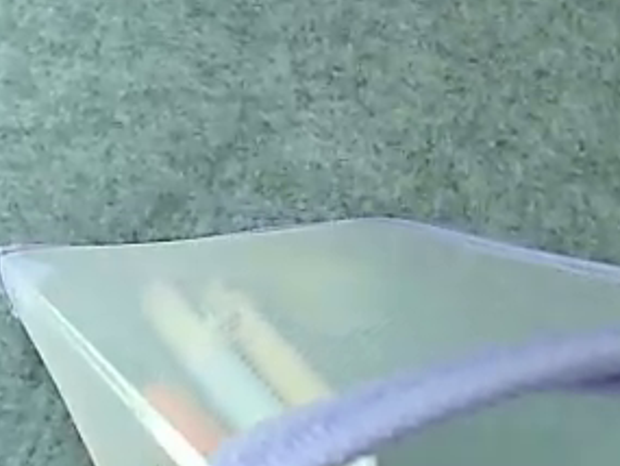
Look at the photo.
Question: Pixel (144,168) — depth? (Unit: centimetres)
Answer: The depth is 32.4 cm.

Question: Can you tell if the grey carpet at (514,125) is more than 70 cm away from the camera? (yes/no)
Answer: No

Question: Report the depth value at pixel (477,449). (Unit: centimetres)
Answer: It's about 28.7 cm away.

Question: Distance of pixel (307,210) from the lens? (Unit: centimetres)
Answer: It's about 32.8 cm away.

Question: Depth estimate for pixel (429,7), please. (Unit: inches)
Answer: Roughly 14.6 in from the viewpoint.

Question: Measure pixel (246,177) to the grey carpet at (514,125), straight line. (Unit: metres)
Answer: Straight line: 0.098 m.

